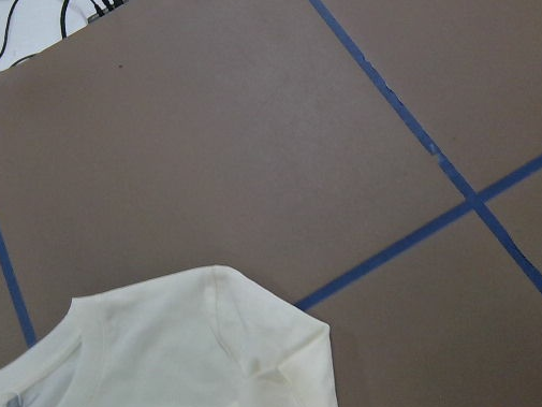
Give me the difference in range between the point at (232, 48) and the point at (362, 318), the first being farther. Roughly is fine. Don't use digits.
Twelve centimetres
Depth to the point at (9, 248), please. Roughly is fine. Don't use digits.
Forty-eight centimetres
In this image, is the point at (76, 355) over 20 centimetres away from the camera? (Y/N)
Y
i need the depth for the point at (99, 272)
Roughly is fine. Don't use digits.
Forty-six centimetres
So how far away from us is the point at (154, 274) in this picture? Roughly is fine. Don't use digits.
Forty-five centimetres
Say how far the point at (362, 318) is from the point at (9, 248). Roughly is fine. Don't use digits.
Thirty-four centimetres
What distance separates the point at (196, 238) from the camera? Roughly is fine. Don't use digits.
Forty-five centimetres
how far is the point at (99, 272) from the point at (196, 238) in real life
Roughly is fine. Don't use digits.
Ten centimetres
